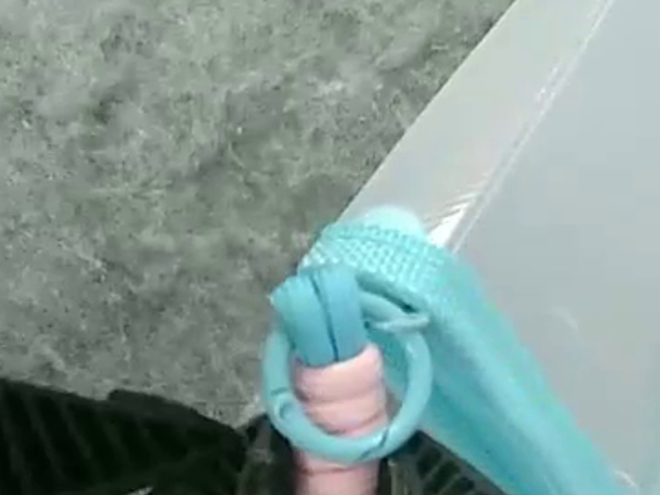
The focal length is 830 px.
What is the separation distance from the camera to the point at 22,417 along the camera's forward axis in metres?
0.104

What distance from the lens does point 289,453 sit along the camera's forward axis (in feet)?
0.407

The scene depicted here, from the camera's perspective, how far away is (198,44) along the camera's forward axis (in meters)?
0.270

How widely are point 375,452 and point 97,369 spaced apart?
149 millimetres

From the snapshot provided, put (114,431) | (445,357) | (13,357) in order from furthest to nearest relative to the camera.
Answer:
(13,357)
(445,357)
(114,431)

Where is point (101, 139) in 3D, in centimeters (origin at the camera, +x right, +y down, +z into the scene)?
(-7.0, -3.3, 26.2)

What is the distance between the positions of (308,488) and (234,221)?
0.148m

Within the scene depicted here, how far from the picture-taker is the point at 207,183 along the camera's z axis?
264mm

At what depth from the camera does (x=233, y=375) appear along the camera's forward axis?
25.6cm

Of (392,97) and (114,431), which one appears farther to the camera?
(392,97)

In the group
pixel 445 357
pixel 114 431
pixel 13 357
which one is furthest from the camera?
pixel 13 357

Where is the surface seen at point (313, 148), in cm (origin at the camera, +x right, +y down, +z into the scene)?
(-0.5, -3.2, 27.0)

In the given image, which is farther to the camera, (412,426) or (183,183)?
(183,183)

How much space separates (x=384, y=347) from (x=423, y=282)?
0.044ft

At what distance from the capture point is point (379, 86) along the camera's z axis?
0.275 metres

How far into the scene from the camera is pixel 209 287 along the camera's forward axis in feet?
0.850

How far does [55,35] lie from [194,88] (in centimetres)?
4.4

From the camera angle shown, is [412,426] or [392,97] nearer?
[412,426]

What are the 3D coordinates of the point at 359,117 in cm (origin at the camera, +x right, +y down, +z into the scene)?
(1.0, -4.2, 27.3)

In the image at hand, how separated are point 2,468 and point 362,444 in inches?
1.97

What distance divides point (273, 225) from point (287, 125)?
1.30 inches

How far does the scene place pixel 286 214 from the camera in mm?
265

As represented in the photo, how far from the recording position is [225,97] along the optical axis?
10.57 inches
